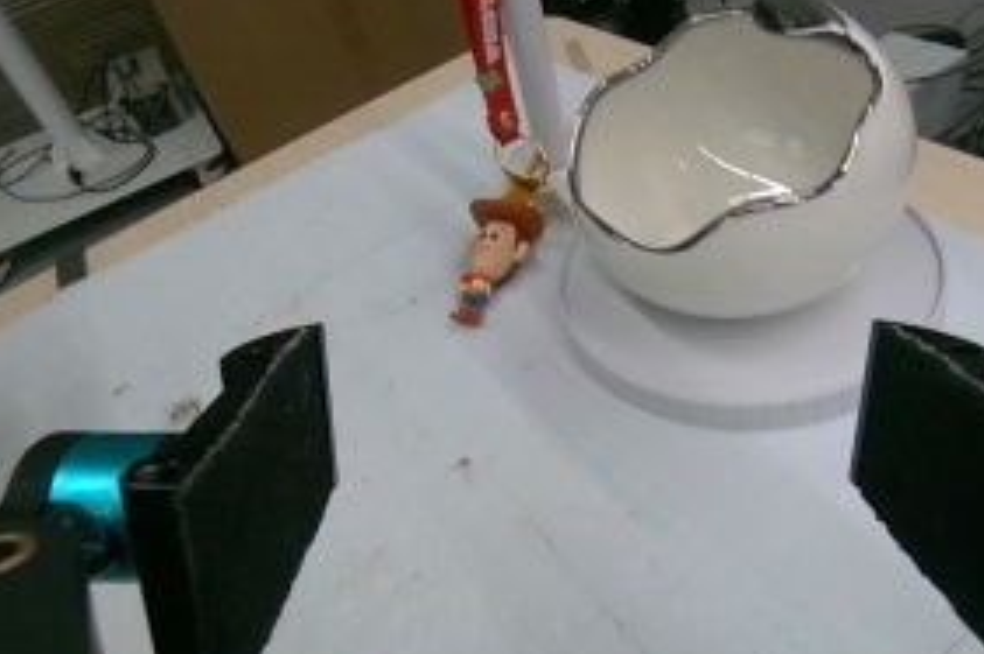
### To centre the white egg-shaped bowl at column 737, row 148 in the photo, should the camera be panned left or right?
Right

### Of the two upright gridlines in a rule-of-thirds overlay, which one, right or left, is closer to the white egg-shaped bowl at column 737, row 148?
Right

